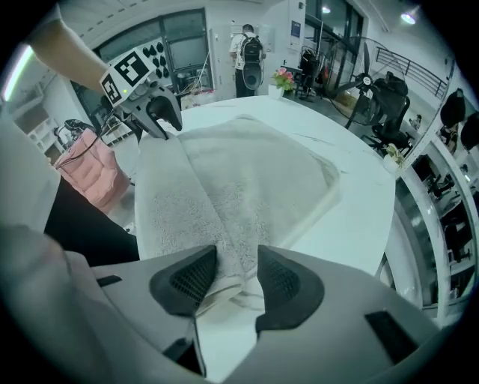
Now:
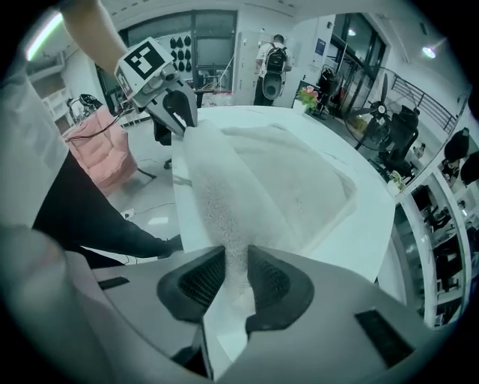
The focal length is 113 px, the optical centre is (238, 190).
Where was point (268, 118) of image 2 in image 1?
[238, 110]
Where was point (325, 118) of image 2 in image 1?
[312, 100]
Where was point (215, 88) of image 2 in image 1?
[196, 89]
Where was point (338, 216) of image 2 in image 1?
[316, 211]
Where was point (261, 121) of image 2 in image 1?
[230, 115]
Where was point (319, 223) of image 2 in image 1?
[286, 225]
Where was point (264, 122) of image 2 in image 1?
[233, 115]
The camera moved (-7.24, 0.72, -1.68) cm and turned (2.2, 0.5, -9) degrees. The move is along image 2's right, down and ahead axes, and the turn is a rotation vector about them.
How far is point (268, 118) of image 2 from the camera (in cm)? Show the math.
Same point in image 1: (238, 110)
Lens distortion: too large to triangulate
Estimated depth: about 38.4 cm
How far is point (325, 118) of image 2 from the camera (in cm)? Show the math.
Same point in image 1: (312, 100)
Lens distortion: too large to triangulate
Estimated depth: about 242.1 cm
